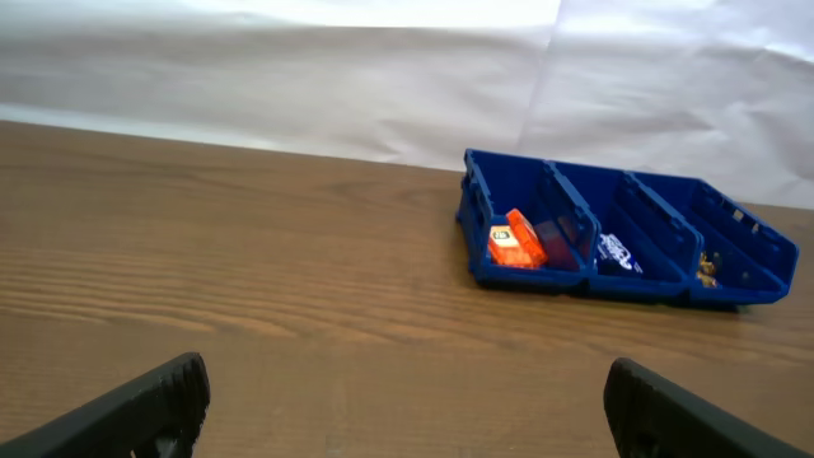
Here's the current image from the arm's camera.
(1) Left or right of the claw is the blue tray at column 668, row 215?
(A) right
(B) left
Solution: (A)
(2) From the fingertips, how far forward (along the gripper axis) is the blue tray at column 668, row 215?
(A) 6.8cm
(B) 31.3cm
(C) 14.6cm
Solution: (B)
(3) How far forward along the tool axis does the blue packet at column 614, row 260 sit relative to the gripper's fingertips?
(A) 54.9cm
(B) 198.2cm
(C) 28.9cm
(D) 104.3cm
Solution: (C)
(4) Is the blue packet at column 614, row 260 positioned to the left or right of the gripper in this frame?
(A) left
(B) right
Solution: (B)
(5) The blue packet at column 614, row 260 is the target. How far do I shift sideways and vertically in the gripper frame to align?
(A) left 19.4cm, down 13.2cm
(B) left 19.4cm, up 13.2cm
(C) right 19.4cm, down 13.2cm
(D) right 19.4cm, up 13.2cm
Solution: (C)
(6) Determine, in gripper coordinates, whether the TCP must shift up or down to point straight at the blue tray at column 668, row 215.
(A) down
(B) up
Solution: (A)
